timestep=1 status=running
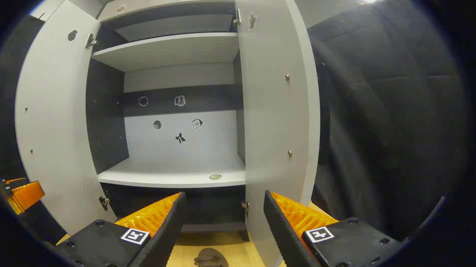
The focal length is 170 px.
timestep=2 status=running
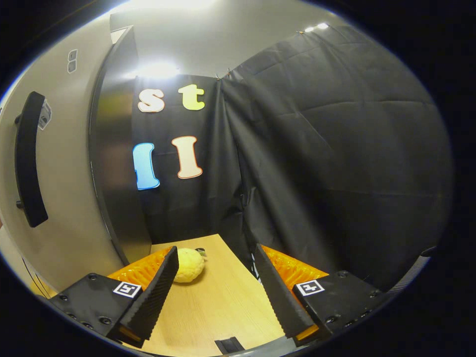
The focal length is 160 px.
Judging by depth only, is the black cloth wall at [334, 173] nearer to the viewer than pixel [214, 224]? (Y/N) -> Y
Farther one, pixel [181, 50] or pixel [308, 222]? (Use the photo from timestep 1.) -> Pixel [181, 50]
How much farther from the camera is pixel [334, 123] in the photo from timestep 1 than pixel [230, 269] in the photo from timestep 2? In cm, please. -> 31.3 centimetres
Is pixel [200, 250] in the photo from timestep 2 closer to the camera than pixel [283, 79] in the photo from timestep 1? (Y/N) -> N
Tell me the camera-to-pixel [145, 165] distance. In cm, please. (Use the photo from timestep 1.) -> Around 51.9 centimetres
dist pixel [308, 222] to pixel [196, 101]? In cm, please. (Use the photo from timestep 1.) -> Around 64.0 centimetres
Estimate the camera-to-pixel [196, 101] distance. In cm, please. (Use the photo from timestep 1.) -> Around 64.4 centimetres
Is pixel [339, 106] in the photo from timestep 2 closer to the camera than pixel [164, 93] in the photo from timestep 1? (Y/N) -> Y
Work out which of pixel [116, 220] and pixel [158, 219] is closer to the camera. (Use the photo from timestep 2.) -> Pixel [116, 220]
